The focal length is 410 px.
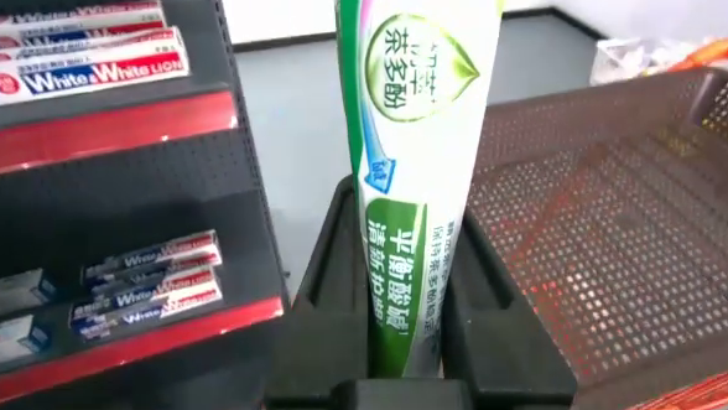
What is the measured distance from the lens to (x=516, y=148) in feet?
1.78

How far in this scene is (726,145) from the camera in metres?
0.58

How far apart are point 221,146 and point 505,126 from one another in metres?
0.47

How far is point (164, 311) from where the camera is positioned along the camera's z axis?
2.261 ft

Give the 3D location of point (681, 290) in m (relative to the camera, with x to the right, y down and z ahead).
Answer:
(0.341, 0.092, 0.426)

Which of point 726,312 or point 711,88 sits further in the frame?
point 711,88

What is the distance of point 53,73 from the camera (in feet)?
1.38

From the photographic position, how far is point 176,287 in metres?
0.68

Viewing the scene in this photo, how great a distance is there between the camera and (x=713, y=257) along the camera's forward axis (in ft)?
1.49

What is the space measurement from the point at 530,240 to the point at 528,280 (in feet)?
0.19

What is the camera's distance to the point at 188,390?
0.98 m

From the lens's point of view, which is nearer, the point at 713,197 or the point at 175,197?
the point at 713,197

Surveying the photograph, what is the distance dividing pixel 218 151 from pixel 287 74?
57.55 inches

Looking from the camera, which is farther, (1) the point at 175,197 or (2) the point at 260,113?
(2) the point at 260,113

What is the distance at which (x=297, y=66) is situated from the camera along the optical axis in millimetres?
2105

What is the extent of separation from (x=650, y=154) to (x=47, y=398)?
1.03 m

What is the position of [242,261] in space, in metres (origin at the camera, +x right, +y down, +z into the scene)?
(-0.231, 0.108, 0.771)
